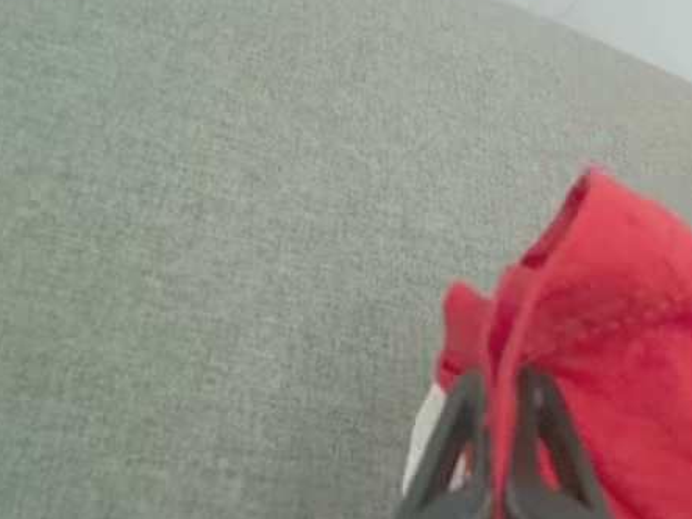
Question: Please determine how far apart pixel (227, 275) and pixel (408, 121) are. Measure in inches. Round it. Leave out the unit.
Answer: 3

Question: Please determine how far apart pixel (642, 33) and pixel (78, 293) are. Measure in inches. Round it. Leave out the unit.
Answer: 19

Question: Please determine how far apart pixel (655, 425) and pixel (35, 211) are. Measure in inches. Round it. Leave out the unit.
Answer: 5

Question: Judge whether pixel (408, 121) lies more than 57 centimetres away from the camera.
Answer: No.

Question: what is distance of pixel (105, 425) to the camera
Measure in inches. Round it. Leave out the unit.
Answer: 6

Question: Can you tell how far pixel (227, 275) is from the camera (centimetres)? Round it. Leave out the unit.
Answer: 17

